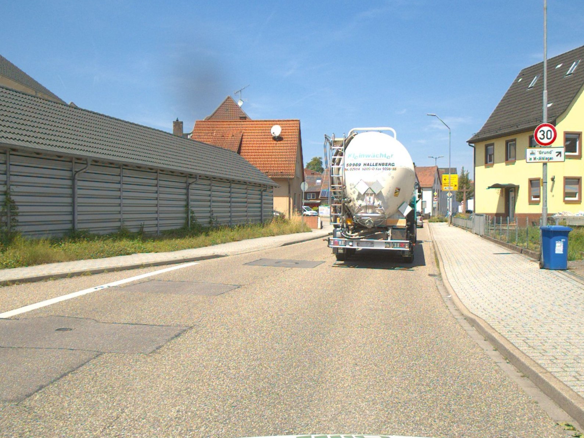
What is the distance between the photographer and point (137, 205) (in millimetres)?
21892

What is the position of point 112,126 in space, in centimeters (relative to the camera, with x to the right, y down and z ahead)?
(-718, -354, 2396)

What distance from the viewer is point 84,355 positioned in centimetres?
646

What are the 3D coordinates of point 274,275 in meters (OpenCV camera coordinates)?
(-0.42, 1.32, 14.78)

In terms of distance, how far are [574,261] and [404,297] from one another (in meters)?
6.64

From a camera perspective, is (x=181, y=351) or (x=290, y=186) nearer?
(x=181, y=351)

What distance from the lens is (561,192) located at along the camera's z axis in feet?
125

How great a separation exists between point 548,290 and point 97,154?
14.0m

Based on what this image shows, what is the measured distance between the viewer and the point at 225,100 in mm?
64895

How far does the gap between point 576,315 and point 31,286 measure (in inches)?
383

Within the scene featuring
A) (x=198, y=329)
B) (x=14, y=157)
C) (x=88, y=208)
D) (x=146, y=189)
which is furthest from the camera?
(x=146, y=189)

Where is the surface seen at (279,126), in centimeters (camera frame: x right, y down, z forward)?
(-114, -786, 5277)

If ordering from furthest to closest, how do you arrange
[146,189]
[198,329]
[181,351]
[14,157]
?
[146,189]
[14,157]
[198,329]
[181,351]

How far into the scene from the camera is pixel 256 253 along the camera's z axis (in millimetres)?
21739

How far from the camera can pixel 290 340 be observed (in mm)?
7345

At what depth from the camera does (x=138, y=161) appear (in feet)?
71.2

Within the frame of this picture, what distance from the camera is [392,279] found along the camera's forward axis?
47.5 ft

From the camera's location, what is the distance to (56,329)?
790 cm

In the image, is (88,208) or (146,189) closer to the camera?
(88,208)

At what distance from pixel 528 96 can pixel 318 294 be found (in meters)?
38.5

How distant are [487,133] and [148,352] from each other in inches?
1718

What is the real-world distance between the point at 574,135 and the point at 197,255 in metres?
29.5

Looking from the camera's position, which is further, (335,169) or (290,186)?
(290,186)
